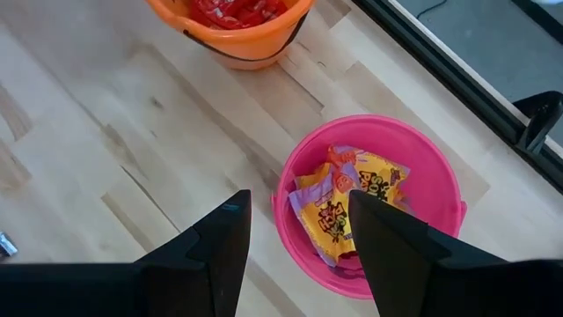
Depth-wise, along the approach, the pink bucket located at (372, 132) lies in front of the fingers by 0.15 m.
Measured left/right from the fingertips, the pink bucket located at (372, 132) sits 0.07 m to the right.
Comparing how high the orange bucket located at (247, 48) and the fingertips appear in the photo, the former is higher.
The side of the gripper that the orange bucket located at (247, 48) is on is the left.
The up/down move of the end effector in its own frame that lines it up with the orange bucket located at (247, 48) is 0.06 m up.
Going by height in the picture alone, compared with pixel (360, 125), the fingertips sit lower.
